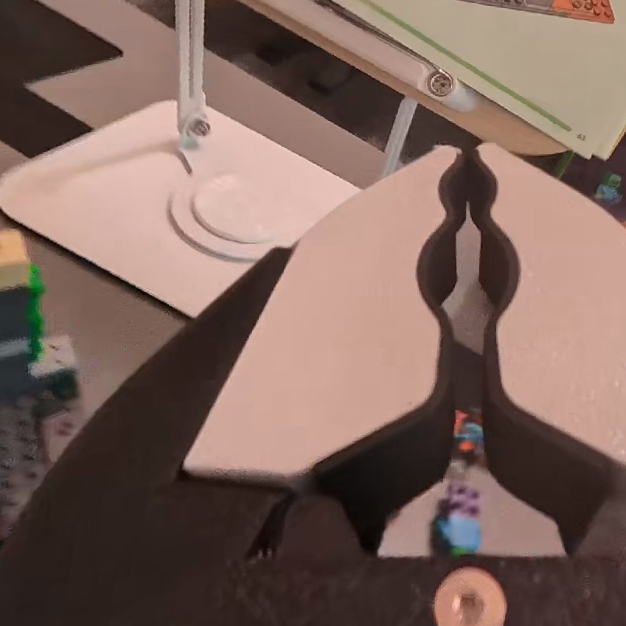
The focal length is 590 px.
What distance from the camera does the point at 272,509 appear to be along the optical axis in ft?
0.23

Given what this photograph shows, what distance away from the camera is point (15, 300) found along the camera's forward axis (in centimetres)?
26.2

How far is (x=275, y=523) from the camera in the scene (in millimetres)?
68

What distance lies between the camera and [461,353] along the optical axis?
1.238ft

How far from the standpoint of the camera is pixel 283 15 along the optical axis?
0.892ft

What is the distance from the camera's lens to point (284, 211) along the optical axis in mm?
409

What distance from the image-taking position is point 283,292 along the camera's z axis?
9.2 centimetres

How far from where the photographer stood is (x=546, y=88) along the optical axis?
0.757 feet

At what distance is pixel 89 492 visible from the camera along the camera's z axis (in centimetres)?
7.5
